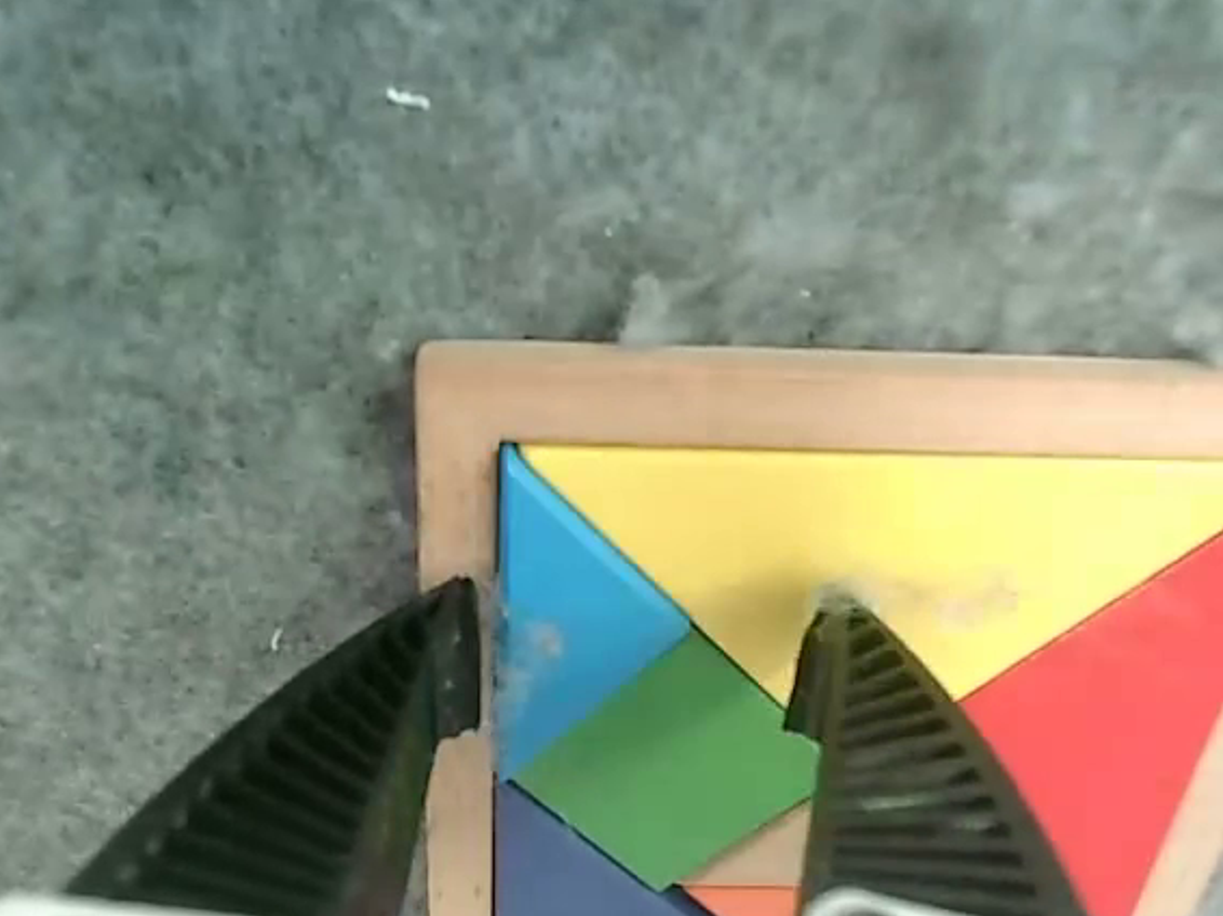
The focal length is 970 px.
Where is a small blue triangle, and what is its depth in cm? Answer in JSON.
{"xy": [588, 621], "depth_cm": 12.5}
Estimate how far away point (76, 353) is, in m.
0.12
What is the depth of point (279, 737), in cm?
9.6
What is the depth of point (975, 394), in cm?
11.6
